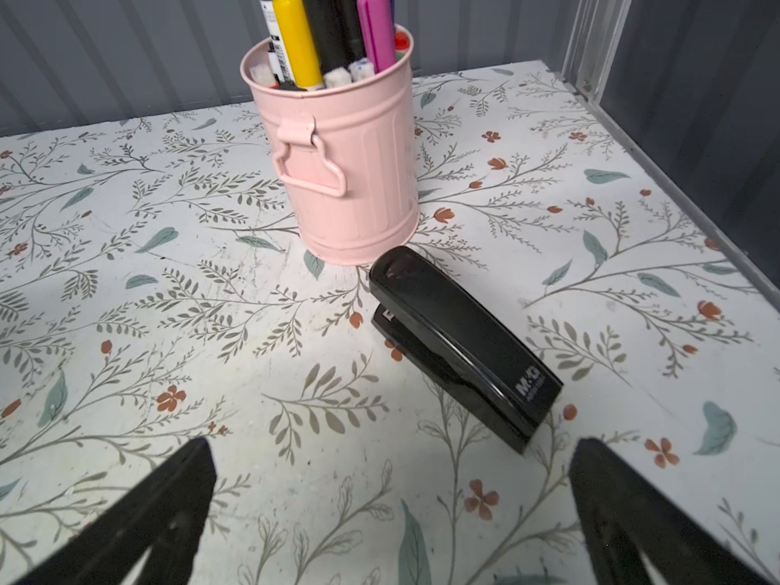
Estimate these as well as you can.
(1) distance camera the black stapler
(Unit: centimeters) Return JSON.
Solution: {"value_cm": 15.8}
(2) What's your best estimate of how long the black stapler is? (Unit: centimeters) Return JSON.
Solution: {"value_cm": 9.6}
